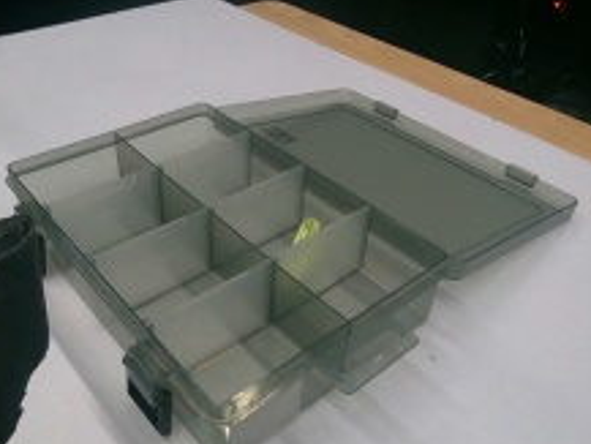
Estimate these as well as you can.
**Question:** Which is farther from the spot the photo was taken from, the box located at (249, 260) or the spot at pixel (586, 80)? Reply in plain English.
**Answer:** The spot at pixel (586, 80) is the farther one.

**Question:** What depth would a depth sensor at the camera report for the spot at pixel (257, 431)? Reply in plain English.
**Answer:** Estimated at 9.0in.

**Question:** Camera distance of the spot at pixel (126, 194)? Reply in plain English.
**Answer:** The camera is 12.3in from the spot at pixel (126, 194).

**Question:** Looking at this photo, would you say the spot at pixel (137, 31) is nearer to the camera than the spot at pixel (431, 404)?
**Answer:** Nope

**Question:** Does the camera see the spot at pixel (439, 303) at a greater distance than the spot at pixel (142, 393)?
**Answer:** Yep

